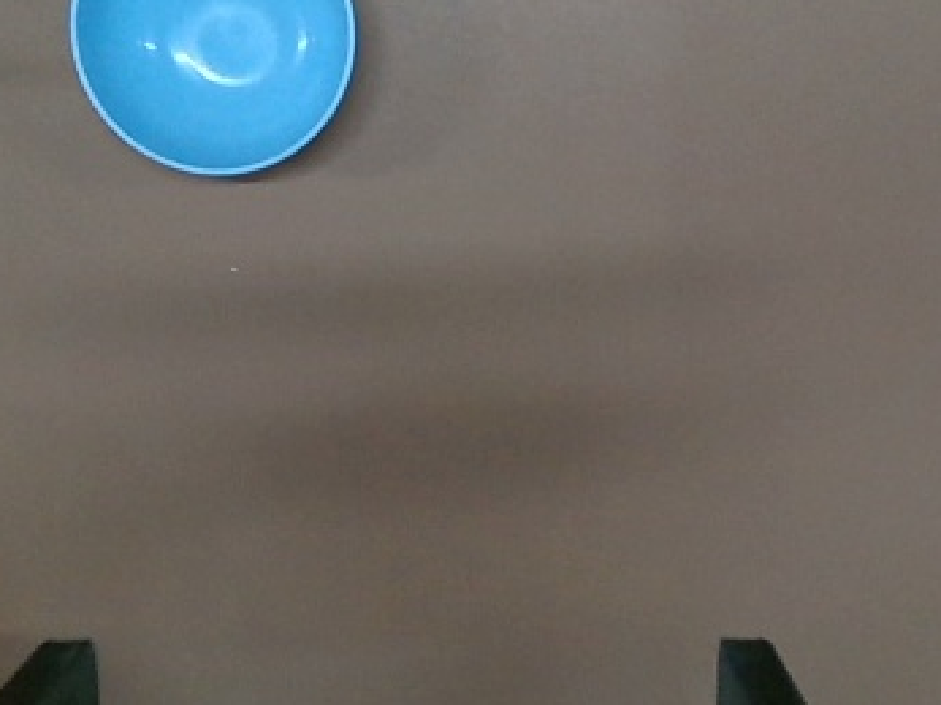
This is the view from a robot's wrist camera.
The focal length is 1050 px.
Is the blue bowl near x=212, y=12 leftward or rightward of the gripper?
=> left
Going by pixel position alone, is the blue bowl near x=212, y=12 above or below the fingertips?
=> above
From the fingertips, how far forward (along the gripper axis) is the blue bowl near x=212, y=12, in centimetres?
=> ~38.3 centimetres
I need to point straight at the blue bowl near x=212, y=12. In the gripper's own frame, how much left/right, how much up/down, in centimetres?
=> left: 12.5 centimetres / up: 15.9 centimetres
